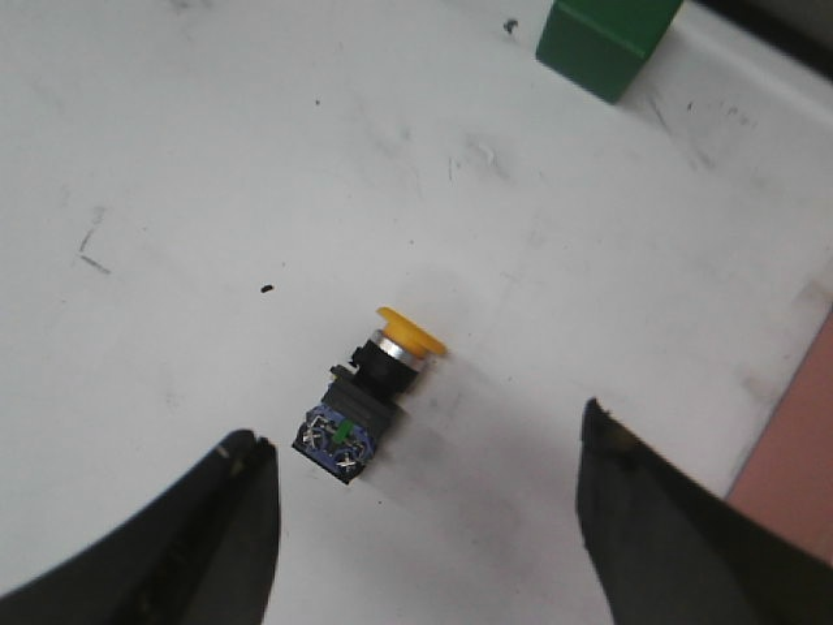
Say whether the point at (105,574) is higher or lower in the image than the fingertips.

lower

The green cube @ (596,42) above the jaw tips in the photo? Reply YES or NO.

YES

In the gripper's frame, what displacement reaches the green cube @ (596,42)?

right 0.079 metres, up 0.076 metres and forward 0.216 metres

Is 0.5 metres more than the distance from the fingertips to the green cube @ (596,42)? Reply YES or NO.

YES

